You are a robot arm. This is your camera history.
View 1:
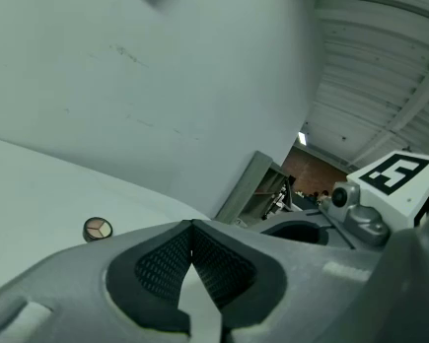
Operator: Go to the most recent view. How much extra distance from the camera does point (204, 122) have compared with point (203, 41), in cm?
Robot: 20.7 centimeters behind.
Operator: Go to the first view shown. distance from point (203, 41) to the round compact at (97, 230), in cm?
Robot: My estimate is 58.4 centimeters.
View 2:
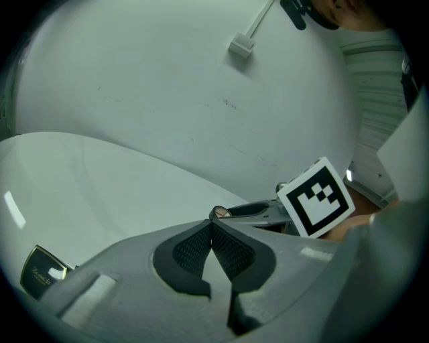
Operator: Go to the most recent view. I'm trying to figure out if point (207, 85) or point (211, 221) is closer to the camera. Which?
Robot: It's point (211, 221).
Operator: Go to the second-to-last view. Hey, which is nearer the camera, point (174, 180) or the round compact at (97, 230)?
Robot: The round compact at (97, 230), by the look of it.
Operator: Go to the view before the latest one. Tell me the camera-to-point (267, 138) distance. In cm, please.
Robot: It's about 111.2 centimeters away.
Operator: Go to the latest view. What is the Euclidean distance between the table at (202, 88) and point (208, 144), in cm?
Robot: 22.7 centimeters
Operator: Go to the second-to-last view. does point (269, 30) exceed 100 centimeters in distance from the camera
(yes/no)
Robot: No.
